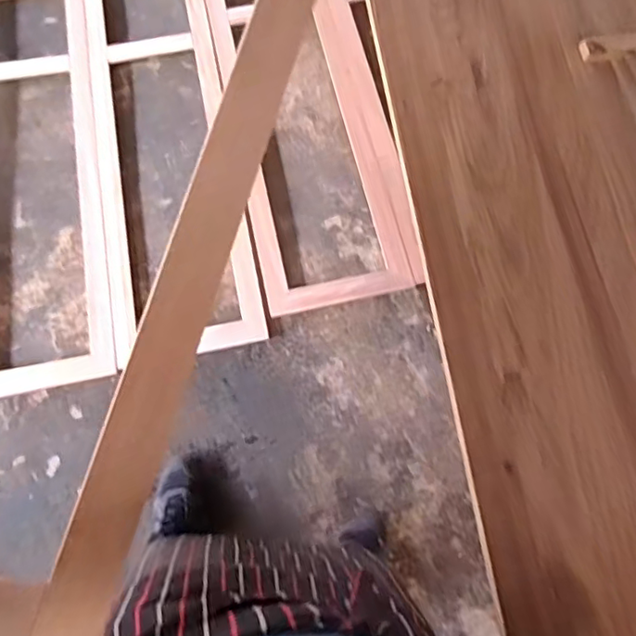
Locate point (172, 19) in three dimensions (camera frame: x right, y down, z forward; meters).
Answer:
(-0.490, -1.005, 1.728)

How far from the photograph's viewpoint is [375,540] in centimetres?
135.0

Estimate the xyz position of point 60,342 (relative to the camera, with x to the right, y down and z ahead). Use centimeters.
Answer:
(-66.6, 5.7, 144.3)

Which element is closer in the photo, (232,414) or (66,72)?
(232,414)

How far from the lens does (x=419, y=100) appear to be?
25.40 inches

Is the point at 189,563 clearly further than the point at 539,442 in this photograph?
Yes

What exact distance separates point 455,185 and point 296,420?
0.915m

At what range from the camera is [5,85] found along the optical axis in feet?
5.121

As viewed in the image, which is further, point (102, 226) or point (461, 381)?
point (102, 226)

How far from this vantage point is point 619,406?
587 millimetres

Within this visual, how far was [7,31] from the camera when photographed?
161.2 cm

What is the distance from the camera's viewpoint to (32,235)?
1496 millimetres

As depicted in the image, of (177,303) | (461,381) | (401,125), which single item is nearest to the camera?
(177,303)

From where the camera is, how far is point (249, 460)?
4.596 ft

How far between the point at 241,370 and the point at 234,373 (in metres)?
0.020

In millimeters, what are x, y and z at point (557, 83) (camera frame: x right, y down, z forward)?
(287, -283, 656)

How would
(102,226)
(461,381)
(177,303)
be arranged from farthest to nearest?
(102,226), (461,381), (177,303)

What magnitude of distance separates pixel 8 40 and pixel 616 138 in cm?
176.7

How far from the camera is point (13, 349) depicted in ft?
4.686

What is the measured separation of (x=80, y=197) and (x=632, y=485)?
1428 millimetres

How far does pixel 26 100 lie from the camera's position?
5.130ft

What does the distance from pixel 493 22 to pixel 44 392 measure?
50.62 inches

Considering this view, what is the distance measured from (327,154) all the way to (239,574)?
3.770ft
